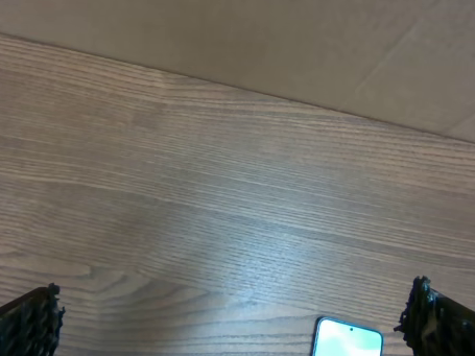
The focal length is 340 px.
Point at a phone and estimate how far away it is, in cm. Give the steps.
Location: (348, 343)
Edges: (313, 345), (380, 354)
Span in pixels = √((380 - 313)² + (354 - 345)²) = 68 px
Actual span ≈ 7.5 cm
Depth = focal length · actual span / span in pixels = 340 · 7.5 / 68 = 37.5 cm
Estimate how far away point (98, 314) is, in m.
0.361
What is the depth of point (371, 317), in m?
0.388
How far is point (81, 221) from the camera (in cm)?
38.3
